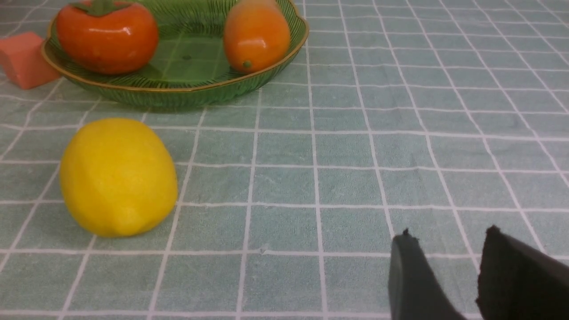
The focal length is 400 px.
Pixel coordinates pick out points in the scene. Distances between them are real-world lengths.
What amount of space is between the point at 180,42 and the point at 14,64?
167 mm

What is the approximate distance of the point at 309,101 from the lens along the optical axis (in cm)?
38.3

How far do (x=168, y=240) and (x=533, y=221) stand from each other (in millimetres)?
248

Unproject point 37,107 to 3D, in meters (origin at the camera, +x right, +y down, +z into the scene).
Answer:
(-0.228, -0.053, 0.361)

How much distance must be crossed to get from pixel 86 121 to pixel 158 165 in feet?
0.463

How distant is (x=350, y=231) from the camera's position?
269 mm

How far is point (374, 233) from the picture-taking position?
0.269 m

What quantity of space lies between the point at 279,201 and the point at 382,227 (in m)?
0.073

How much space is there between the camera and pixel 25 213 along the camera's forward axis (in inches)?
10.76

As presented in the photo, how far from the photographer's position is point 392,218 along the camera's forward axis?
0.278 meters

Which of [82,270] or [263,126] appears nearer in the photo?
[82,270]

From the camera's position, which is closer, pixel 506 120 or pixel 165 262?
pixel 165 262

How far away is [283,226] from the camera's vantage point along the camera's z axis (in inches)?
10.65

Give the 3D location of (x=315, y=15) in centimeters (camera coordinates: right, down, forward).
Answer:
(2.9, -20.0, 53.3)

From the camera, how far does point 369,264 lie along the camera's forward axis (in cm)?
25.1

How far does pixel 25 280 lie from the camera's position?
236 mm

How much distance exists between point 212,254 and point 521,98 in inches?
13.01

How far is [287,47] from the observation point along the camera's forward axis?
1.290 feet

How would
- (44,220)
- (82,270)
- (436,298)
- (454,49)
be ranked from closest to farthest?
(436,298) → (82,270) → (44,220) → (454,49)

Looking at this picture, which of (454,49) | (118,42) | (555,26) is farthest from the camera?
(555,26)

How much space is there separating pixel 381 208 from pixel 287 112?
0.132 metres

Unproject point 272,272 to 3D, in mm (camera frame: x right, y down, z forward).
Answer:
(-13, 64, 245)
